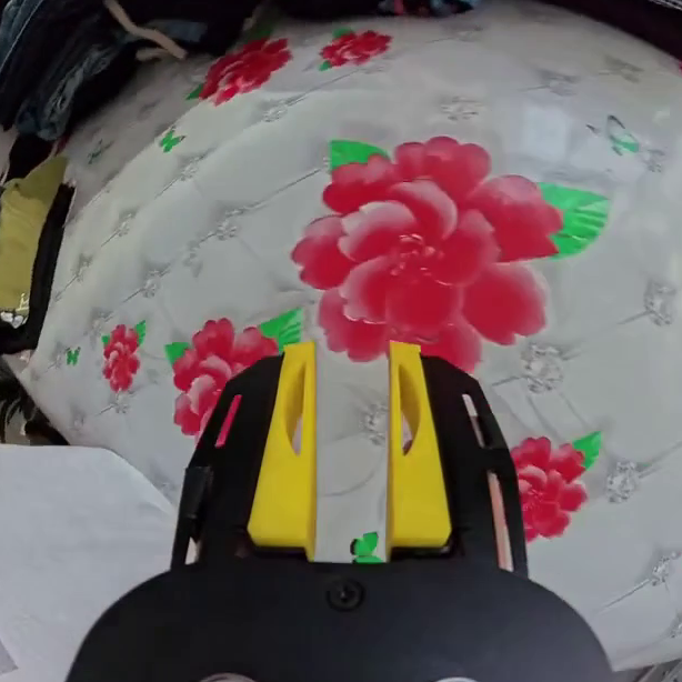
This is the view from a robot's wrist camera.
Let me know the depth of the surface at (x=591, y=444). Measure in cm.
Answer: 16.6 cm.
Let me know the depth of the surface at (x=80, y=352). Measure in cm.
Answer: 33.8 cm.
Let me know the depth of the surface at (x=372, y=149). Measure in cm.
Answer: 24.1 cm.
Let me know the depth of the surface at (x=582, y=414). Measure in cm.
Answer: 17.2 cm.
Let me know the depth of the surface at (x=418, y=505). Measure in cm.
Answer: 6.2 cm.
